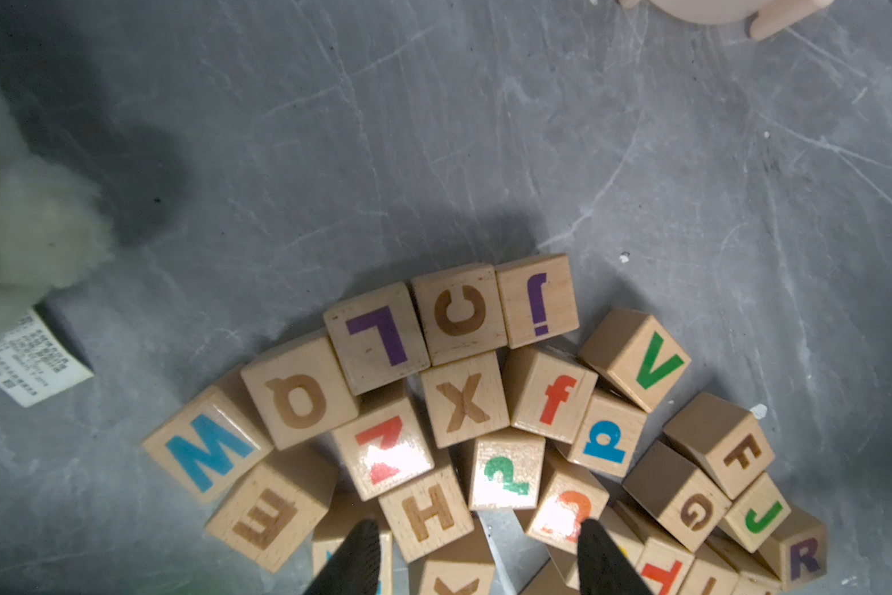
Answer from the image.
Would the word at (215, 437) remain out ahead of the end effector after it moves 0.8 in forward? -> Yes.
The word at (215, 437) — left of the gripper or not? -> Yes.
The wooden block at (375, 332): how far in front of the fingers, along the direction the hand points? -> Roughly 0.054 m.
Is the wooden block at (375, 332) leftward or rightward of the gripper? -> Left.
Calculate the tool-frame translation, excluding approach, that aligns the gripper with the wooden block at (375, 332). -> Left: 0.038 m, up: 0.026 m.
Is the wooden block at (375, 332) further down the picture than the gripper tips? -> No.
